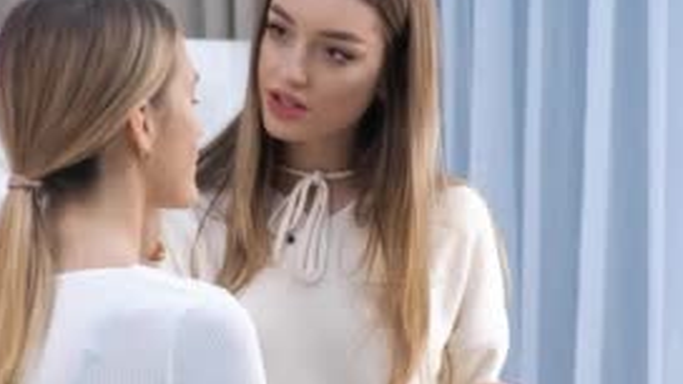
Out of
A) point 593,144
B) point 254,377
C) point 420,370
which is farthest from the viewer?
point 593,144

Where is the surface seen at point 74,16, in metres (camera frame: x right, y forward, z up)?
(-0.17, 1.41, 0.11)

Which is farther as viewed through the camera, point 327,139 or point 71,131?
point 327,139

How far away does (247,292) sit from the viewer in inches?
68.4

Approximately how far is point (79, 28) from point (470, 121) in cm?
163

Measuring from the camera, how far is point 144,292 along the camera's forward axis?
1.37m

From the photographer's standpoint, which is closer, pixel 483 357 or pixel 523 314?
pixel 483 357

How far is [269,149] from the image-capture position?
180 centimetres

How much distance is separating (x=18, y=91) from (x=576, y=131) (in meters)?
1.62

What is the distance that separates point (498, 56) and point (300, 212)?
1.28 metres

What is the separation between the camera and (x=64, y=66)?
1.40 meters

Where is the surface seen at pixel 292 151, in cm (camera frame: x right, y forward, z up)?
(-4, 180, 3)

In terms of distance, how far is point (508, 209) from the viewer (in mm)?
2980

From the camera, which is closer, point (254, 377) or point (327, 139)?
point (254, 377)

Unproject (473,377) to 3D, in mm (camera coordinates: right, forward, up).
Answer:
(106, 1790, -149)

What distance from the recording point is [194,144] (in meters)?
1.47

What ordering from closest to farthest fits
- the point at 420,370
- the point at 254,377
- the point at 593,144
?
the point at 254,377 < the point at 420,370 < the point at 593,144

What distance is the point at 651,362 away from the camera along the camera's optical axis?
9.21 feet

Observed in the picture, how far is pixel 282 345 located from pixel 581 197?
4.19 ft

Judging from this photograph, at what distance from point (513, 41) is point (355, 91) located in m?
1.27

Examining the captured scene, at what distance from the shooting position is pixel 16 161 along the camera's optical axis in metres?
1.43

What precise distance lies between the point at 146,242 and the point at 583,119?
1.42 meters

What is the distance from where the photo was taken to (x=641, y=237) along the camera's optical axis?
9.42 feet
